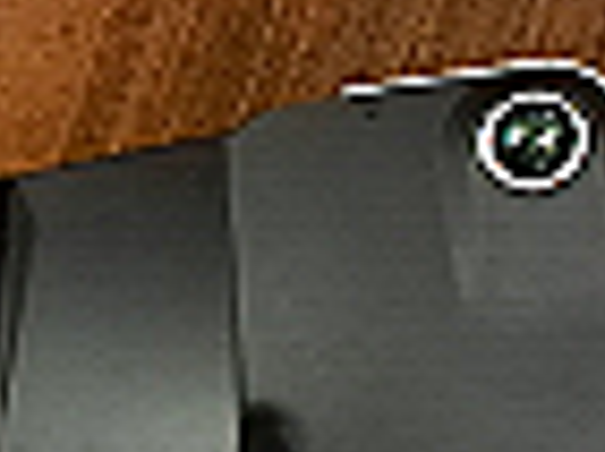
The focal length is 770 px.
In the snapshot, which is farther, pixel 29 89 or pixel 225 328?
pixel 29 89

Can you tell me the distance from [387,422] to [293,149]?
0.540ft

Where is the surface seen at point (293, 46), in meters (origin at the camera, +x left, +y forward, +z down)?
(0.010, 0.787, -0.178)

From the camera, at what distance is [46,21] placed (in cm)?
81.5

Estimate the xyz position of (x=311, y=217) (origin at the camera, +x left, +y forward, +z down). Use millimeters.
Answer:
(-4, 448, -5)

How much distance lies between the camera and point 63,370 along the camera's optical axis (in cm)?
49.2

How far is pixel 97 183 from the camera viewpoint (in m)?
0.515

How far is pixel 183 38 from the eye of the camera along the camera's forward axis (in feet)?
2.627

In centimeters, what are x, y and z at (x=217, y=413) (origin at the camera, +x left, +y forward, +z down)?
(5.1, 45.1, 11.2)

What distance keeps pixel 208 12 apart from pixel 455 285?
0.479 m

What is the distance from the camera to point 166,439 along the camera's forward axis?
0.455 metres

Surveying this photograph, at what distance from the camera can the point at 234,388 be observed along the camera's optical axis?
17.84 inches

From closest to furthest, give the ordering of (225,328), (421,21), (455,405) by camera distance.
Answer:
(455,405) → (225,328) → (421,21)

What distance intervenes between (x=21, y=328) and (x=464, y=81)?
1.065 ft

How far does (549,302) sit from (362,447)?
0.125 meters

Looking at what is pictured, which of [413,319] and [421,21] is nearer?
[413,319]

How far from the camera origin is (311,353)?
42.9cm

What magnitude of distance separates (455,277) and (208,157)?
0.182m

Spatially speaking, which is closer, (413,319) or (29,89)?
(413,319)

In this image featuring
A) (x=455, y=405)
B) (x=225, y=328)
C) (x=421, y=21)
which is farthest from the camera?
(x=421, y=21)

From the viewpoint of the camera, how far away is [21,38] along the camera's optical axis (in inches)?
31.92

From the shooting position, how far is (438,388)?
41.5 centimetres

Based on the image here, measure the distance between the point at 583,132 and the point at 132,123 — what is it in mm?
512
